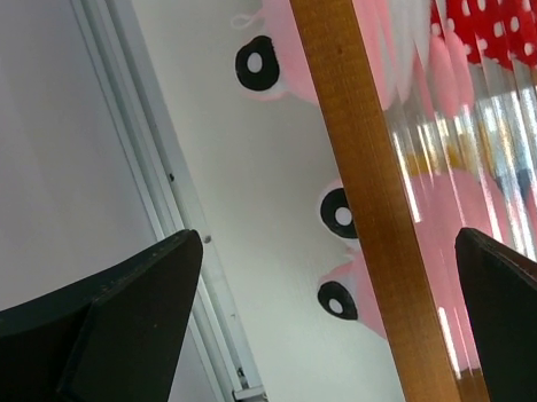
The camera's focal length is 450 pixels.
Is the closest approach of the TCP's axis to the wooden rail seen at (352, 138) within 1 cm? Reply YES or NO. NO.
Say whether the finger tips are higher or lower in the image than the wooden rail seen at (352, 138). Lower.
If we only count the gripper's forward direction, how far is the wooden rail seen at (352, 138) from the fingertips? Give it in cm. About 2.7 cm.
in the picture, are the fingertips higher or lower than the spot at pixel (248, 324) Higher.
